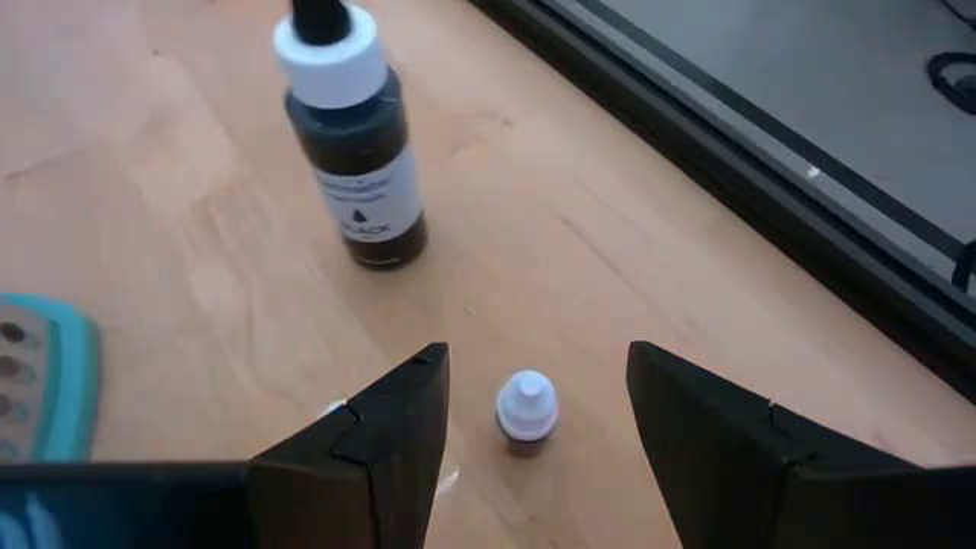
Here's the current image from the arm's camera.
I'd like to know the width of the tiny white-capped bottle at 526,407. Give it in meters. 0.021 m
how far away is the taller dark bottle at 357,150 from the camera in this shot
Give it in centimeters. 14.2 cm
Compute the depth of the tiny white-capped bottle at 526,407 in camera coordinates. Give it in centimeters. 15.3 cm
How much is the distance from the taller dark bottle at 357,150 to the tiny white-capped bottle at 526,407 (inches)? 3.6 in
